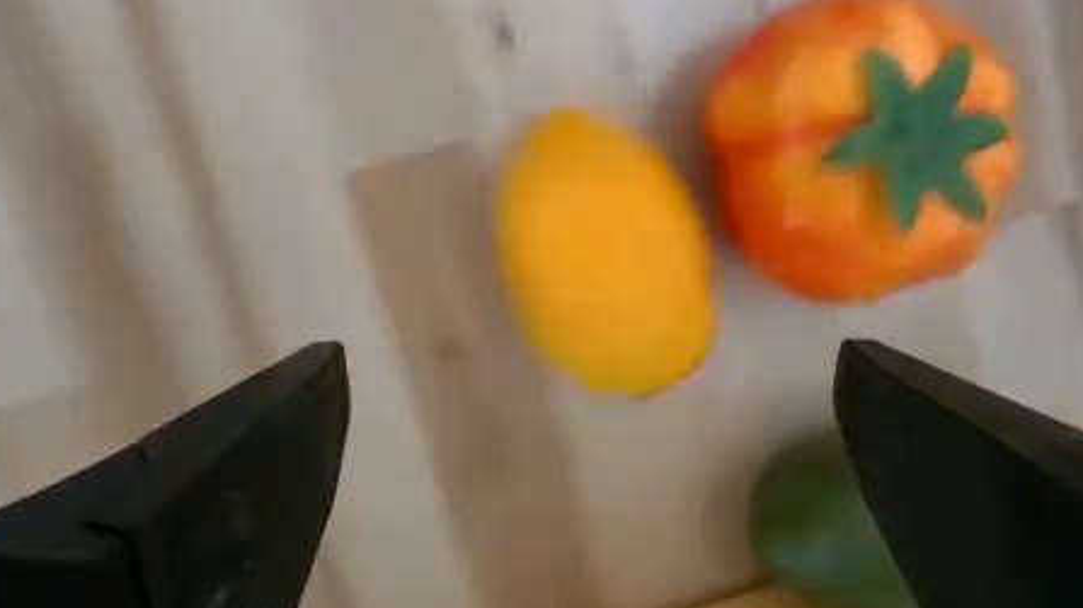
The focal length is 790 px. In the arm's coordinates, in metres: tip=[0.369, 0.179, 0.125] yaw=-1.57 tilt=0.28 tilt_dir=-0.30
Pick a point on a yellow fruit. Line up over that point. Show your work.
Yellow fruit: at (602, 257)
Spot straight below the gripper: (537, 289)
Gap right in the image ≈ 0.015 m
Gap up in the image ≈ 0.008 m
Image right, in the arm's axes = (cos(yaw), sin(yaw)) = (cos(-1.57), sin(-1.57)) = (0.001, -1.000)
Image up, in the arm's axes = (-sin(yaw), cos(yaw)) = (1.000, 0.001)
Move = gap right × image right + gap up × image up = 0.015 × (0.001, -1.000) + 0.008 × (1.000, 0.001) = (0.008, -0.015) m
Target = tip + move = (0.369, 0.179) + (0.008, -0.015) = (0.377, 0.164) m
Length of the move = √(0.008² + (-0.015)²) = 0.017 m
Already lined up (within 0.02 m)? 0.017 < 0.02, so yes
